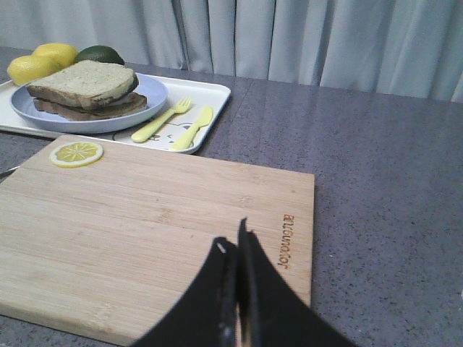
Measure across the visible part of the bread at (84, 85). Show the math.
Real size ~ 13.0 cm
Edges: (45, 99), (133, 70)
Apparent size = sqrt((133 - 45)**2 + (99 - 70)**2) = 93 px
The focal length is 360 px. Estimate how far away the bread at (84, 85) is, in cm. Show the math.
Depth = focal length * real size / apparent size = 360 * 13.0 / 93 = 50.3 cm
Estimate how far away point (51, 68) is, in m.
0.629
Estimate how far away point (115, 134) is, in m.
0.509
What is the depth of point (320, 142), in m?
0.534
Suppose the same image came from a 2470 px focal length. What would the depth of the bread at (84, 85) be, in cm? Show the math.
Depth = focal length * real size / apparent size = 2470 * 13.0 / 93 = 345.3 cm
